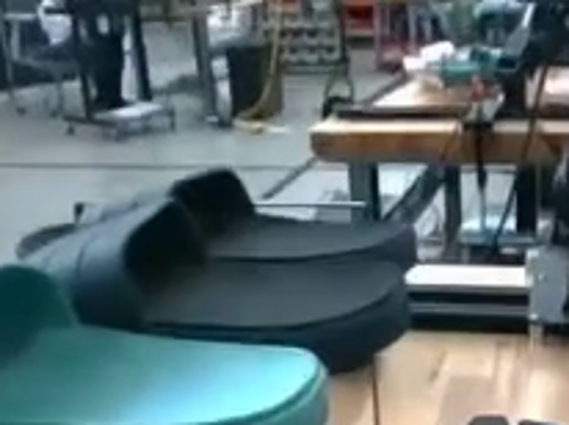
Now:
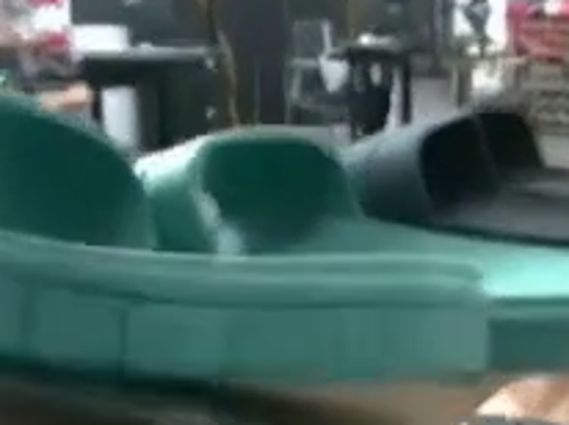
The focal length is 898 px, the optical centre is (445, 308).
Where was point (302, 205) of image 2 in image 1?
[15, 325]
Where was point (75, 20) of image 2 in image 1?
out of view
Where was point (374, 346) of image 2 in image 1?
out of view
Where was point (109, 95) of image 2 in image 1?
out of view
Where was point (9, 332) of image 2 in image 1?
out of view
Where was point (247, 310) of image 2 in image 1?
out of view
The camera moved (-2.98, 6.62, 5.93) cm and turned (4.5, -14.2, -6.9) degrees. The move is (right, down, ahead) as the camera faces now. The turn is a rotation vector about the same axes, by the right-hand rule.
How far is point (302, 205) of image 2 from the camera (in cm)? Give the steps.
Same point in image 1: (15, 325)
Lens distortion: small
Corrected for the turn = (15, 325) rotated by (-4.5, 14.2, 6.9) degrees = (260, 357)
Parallax in y = 357 - 205 = 152 px
Pixels from centre = 357 - 308 = 49 px
Depth = (focal length · move down - pixels from centre · move ahead) / parallax = (898 · 6.62 - 49 · 5.93) / 152 = (5944.76 - 290.57) / 152 = 5654.19 / 152 = 37.2 cm
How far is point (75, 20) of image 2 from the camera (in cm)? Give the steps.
Same point in image 1: out of view, so can't triangulate
Depth by eye ≈ 398.7 cm
